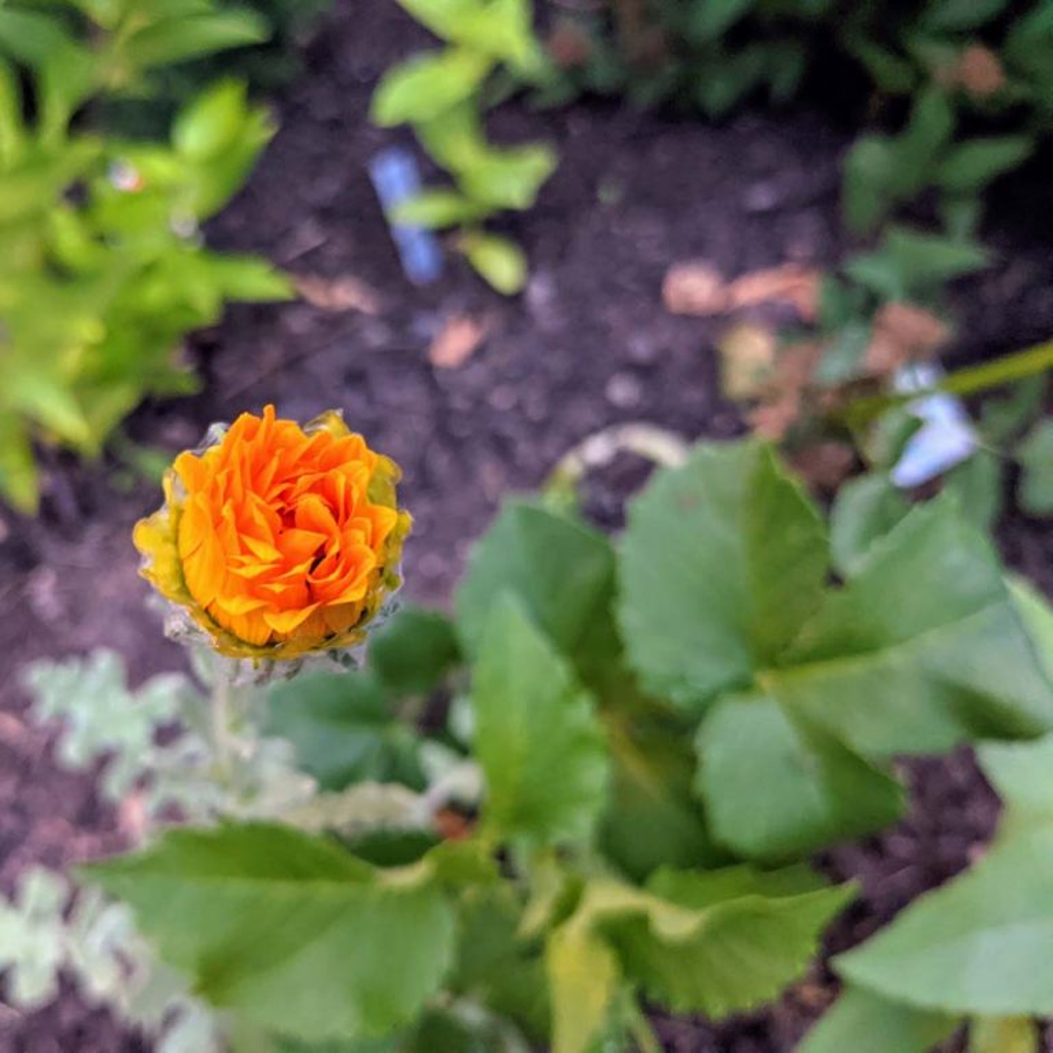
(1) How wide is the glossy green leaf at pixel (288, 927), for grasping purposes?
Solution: The glossy green leaf at pixel (288, 927) has a width of 0.038 m.
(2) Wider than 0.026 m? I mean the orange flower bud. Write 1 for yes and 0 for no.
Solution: 1
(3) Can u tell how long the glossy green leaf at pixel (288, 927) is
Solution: Measured along its longest side, the glossy green leaf at pixel (288, 927) is about 0.074 m.
